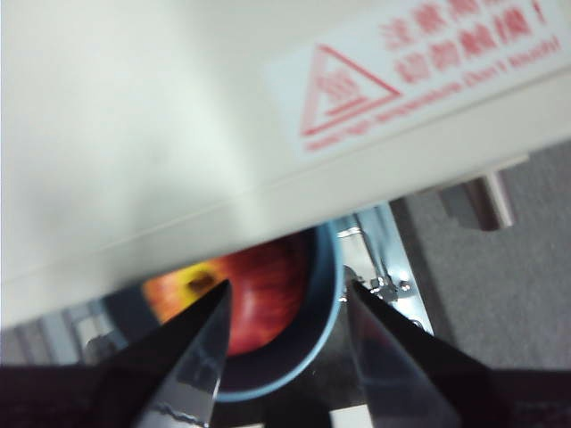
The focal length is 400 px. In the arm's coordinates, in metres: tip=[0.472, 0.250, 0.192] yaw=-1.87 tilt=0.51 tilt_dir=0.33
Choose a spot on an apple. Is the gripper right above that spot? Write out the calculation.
Apple: at (259, 294)
Where the gripper would land: (321, 276)
Offset right in the image ≈ -0.022 m
Offset up in the image ≈ -0.007 m
Image right, in the arm's axes = (cos(yaw), sin(yaw)) = (cos(-1.87), sin(-1.87)) = (-0.295, -0.956)
Image up, in the arm's axes = (-sin(yaw), cos(yaw)) = (0.956, -0.295)
Move = offset right · image right + offset up · image up = -0.022 · (-0.295, -0.956) + (-0.007) · (0.956, -0.295) = (0.000, 0.023) m
Target = tip + move = (0.472, 0.250) + (0.000, 0.023) = (0.472, 0.273) m
Distance to move = √(0.000² + 0.023²) = 0.023 m
Lined up (within 0.02 m)? 0.023 ≥ 0.02, so no
